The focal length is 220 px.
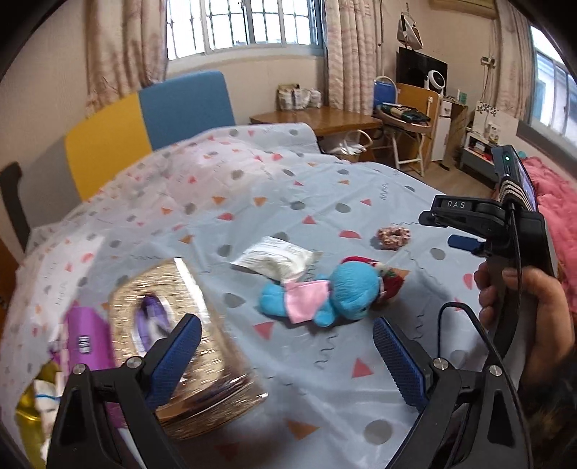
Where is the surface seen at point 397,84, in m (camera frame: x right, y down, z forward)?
(1.035, -1.559, 1.417)

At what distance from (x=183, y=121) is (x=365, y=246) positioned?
0.845m

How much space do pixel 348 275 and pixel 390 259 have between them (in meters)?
0.141

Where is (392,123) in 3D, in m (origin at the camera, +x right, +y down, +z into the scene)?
(0.758, -0.922, 1.262)

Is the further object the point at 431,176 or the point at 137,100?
the point at 431,176

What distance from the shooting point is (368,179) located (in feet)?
1.709

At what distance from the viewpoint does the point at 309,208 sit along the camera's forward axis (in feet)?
1.471

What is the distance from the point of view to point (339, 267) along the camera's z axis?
10.19 inches

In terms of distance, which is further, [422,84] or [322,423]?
[422,84]

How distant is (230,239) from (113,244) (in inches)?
13.09

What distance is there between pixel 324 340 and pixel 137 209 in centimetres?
62.3

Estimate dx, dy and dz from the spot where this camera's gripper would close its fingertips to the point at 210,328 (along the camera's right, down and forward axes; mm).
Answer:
(-63, 29, 40)

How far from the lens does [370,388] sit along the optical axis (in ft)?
0.665

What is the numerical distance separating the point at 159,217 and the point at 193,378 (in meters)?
0.480

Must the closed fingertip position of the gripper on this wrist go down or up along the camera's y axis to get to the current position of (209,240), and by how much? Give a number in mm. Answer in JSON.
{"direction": "up", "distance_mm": 57}

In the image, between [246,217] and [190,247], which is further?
[246,217]

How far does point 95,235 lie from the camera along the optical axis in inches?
17.01

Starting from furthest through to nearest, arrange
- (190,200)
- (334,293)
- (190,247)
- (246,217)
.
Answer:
1. (190,200)
2. (246,217)
3. (190,247)
4. (334,293)

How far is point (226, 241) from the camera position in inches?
15.50

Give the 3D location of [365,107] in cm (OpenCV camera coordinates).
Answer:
(54.2, -98.9, 120.7)

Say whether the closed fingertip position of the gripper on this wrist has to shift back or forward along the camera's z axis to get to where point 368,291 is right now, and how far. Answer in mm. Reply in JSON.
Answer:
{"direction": "forward", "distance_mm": 94}

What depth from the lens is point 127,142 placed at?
63.6 centimetres

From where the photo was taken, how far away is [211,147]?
2.021 feet

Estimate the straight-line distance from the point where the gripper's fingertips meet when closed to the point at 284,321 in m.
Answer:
0.153

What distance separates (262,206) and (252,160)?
175 mm

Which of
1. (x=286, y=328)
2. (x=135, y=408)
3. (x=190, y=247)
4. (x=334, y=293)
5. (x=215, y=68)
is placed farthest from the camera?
(x=215, y=68)

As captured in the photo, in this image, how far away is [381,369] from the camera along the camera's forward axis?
0.713ft
